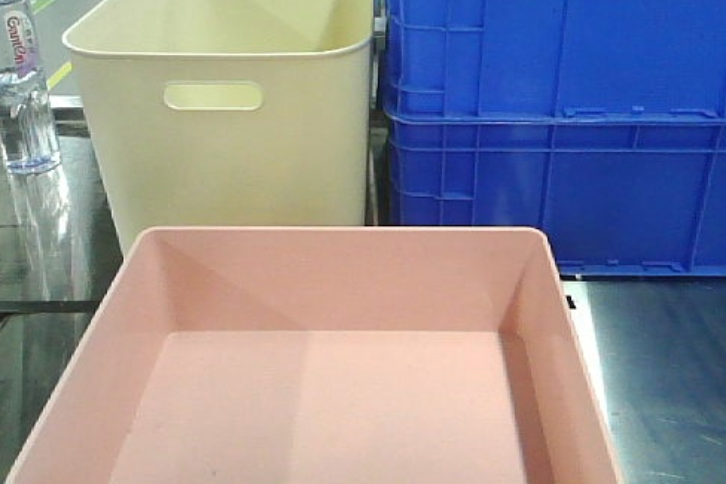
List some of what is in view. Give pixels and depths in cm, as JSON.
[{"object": "cream plastic basket", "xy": [216, 91], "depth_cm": 94.8}, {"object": "clear water bottle", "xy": [3, 23], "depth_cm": 80.1}]
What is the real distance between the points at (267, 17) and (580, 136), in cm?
45.7
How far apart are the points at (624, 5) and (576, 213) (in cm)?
19.3
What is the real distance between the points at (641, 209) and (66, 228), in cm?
57.9
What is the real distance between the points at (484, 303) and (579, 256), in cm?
12.5
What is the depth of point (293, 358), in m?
0.593
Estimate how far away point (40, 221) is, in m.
0.783
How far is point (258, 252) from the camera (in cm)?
58.9
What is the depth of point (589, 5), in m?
0.578
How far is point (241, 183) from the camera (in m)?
0.620
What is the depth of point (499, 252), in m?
0.587
